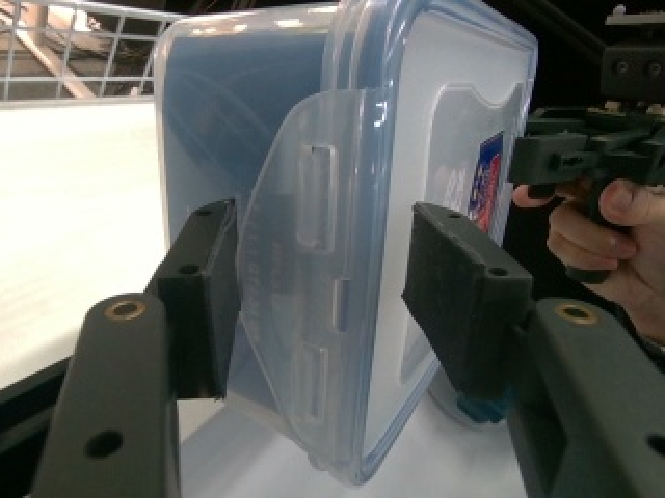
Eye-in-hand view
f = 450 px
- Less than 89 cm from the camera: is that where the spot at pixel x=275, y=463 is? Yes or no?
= Yes.
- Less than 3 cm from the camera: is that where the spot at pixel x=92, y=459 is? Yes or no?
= No.
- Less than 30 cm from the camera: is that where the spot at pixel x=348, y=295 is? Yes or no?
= Yes.
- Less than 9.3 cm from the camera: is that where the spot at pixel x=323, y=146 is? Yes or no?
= No.
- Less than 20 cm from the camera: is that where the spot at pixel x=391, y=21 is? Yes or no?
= Yes.
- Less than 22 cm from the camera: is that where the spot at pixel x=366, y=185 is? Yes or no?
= Yes.
